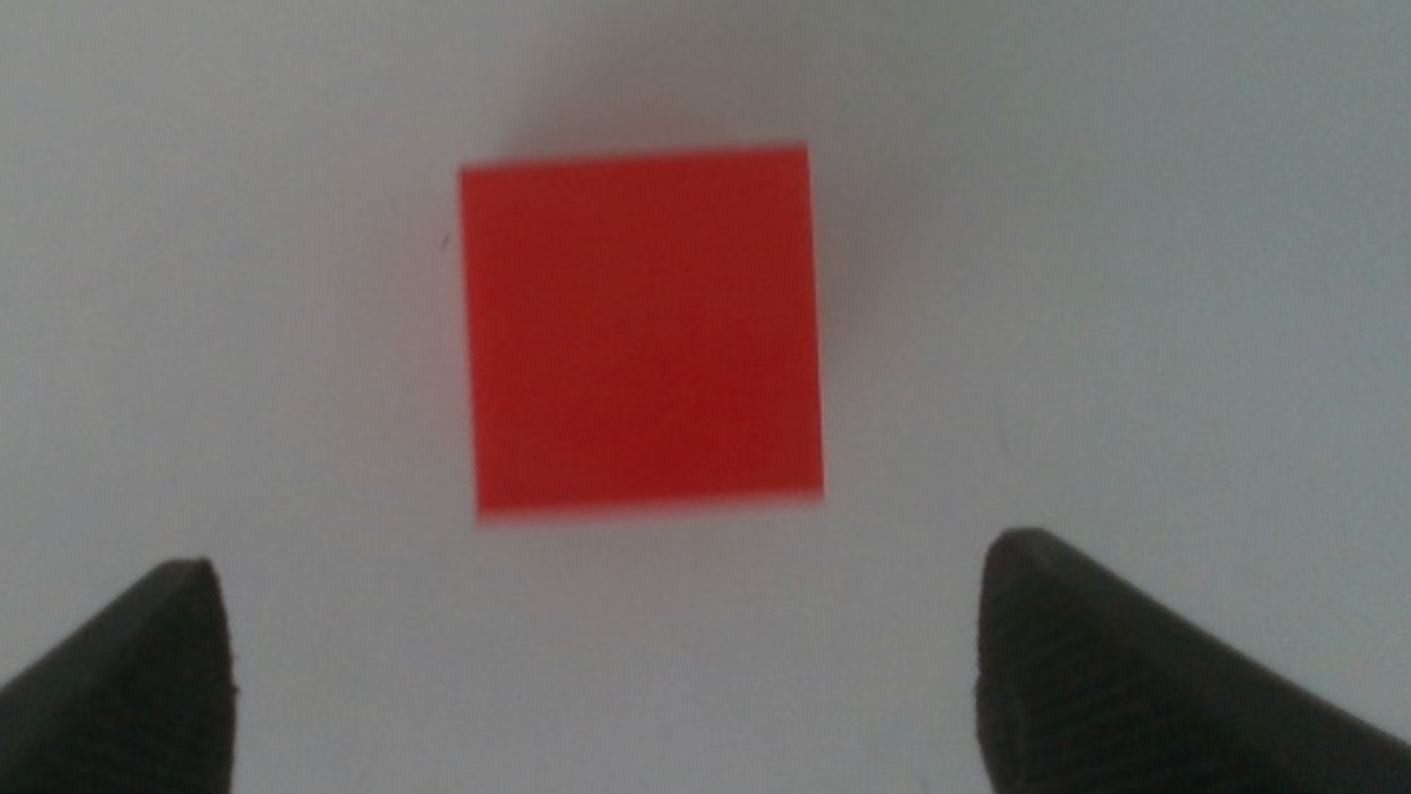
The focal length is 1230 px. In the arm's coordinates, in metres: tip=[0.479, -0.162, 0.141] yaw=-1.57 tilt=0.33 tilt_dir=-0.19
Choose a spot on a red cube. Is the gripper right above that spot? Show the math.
Red cube: pixel (642, 330)
Spot straight below the gripper: (584, 533)
Gap right in the picture: about 0.009 m
Gap up in the picture: about 0.028 m
Picture right, in the arm's axes = (cos(yaw), sin(yaw)) = (cos(-1.57), sin(-1.57)) = (0.001, -1.000)
Picture up, in the arm's axes = (-sin(yaw), cos(yaw)) = (1.000, 0.001)
Move = gap right * picture right + gap up * picture up = 0.009 * (0.001, -1.000) + 0.028 * (1.000, 0.001) = (0.028, -0.009) m
Goal = tip + move = (0.479, -0.162) + (0.028, -0.009) = (0.507, -0.171) m
Length of the move = sqrt(0.028^2 + (-0.009)^2) = 0.029 m
Lined up (within 0.02 m)? 0.029 >= 0.02, so no
